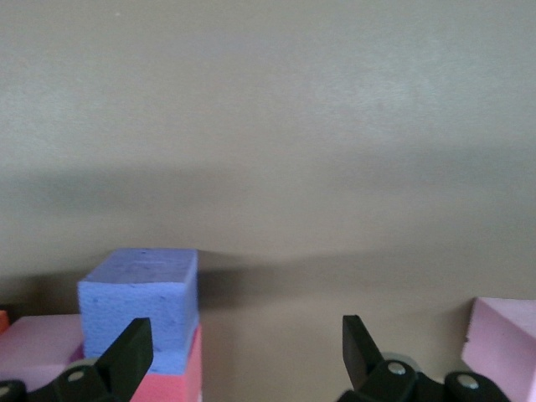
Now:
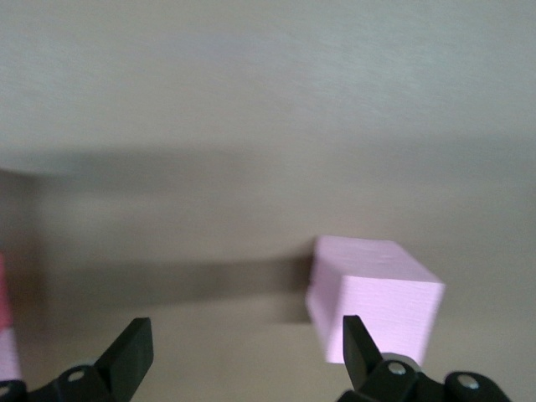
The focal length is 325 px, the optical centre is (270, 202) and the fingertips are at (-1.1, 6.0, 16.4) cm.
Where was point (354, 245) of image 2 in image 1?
[517, 307]
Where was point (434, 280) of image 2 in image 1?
out of view
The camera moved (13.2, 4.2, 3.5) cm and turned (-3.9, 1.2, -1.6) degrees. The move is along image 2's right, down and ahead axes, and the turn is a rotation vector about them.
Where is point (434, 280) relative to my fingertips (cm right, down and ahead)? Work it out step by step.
Match in image 1: out of view, so can't triangulate
Depth ~ 18.8 cm
Right of the camera = (x - centre x) * depth / focal length = (434 - 270) * 18.8 / 325 = 9.5 cm
Down from the camera = (y - centre y) * depth / focal length = (280 - 202) * 18.8 / 325 = 4.5 cm
From the fingertips = (right, down, depth) - fingertips = (9.5, 4.5, 18.8) - (-1.1, 6.0, 16.4) = (10.6, -1.5, 2.4) cm
If I closed now, would that point be between the fingertips? no
